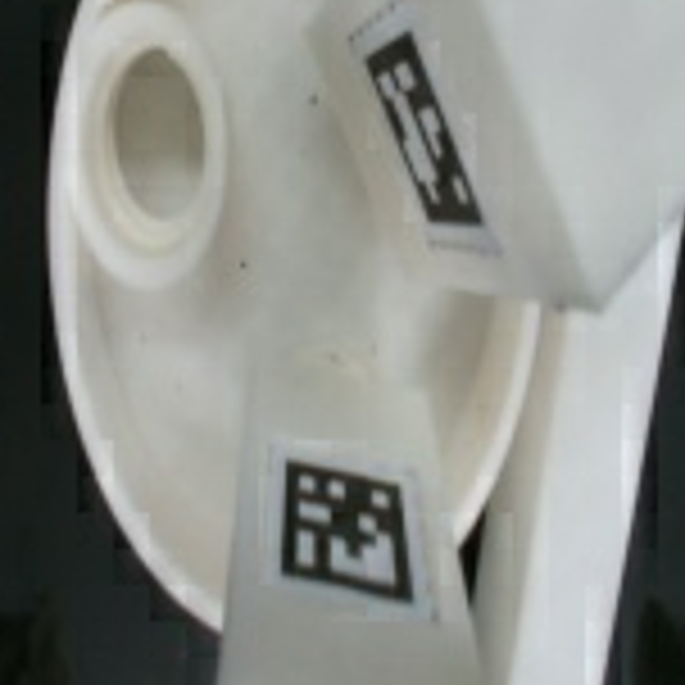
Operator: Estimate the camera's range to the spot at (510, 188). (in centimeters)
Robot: Close to 9.9 cm.
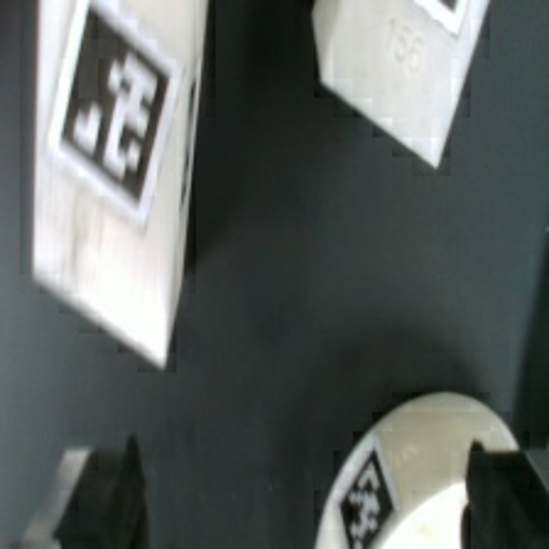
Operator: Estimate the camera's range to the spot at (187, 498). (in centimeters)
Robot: Close to 15.8 cm.
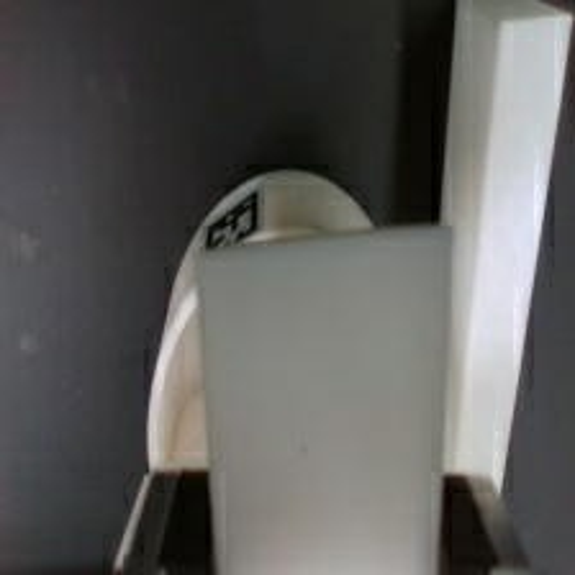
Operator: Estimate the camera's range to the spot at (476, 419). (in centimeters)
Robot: Close to 14.7 cm.
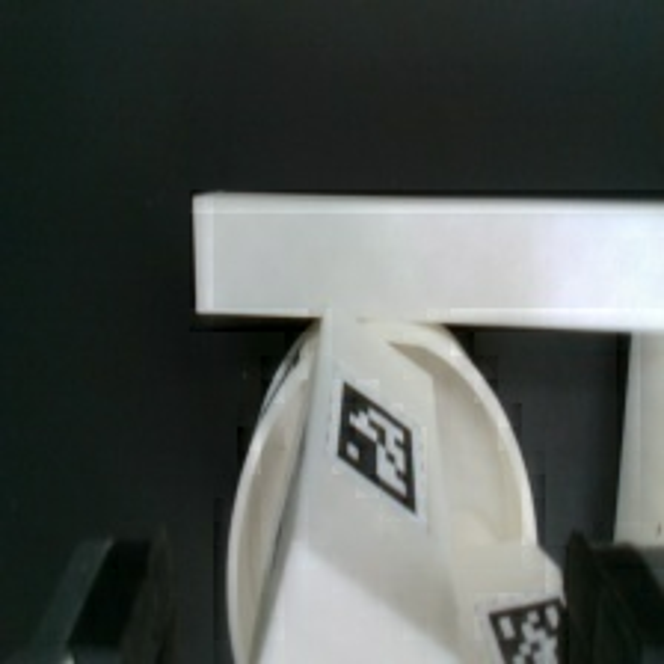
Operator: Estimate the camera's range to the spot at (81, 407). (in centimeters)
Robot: Close to 18.0 cm.
